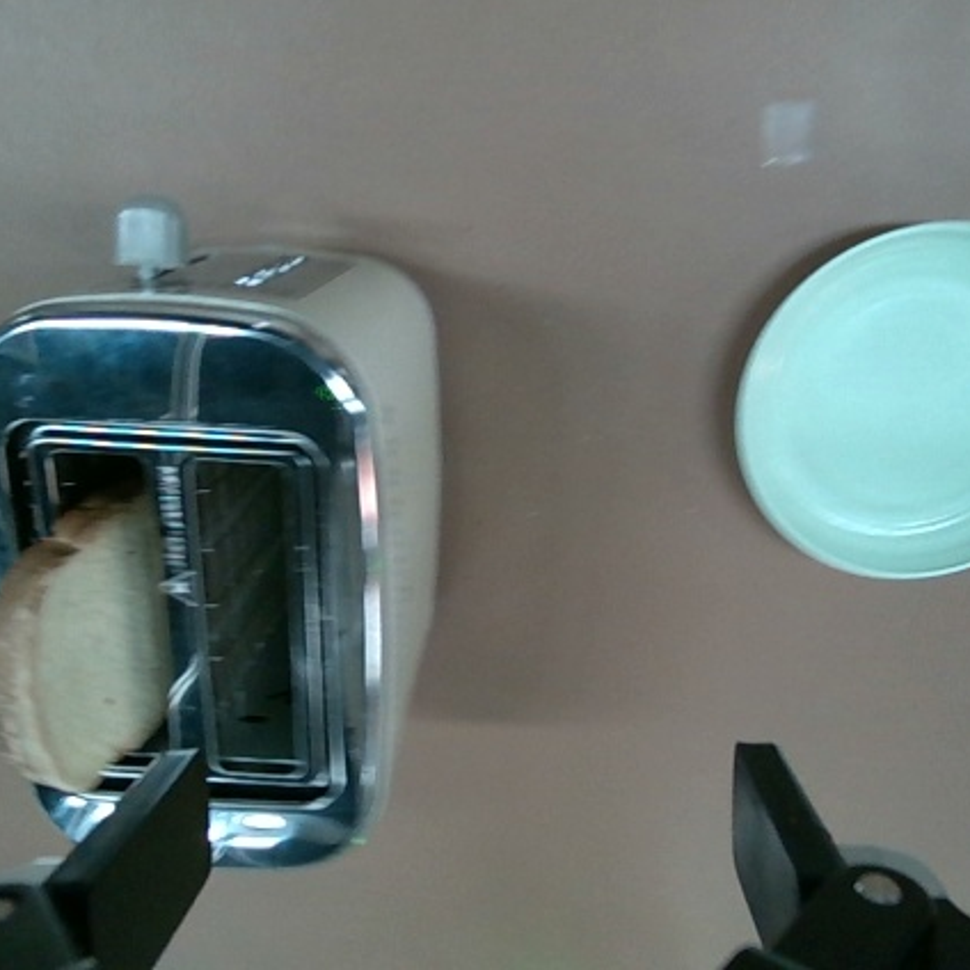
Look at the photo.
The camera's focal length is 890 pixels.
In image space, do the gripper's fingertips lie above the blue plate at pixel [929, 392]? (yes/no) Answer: No.
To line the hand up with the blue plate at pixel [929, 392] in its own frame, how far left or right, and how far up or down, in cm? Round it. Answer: The alignment correction needed for the blue plate at pixel [929, 392] in the end effector's frame is 23 cm to the right and 5 cm up.
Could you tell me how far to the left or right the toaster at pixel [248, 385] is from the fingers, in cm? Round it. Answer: Looks like 9 cm to the left.
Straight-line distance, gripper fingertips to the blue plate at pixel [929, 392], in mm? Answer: Around 406 mm to the blue plate at pixel [929, 392].
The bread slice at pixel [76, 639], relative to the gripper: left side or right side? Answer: Left.
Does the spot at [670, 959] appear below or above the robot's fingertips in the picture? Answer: In the picture, the spot at [670, 959] is below the robot's fingertips.
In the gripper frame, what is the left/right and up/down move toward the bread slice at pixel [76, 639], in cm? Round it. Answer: To center the bread slice at pixel [76, 639] on the tool axis, the gripper moves 16 cm to the left and 3 cm down.
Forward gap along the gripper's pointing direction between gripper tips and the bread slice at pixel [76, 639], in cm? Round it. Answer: About 15 cm along the axis.
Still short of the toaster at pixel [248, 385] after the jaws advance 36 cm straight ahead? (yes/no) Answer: No.
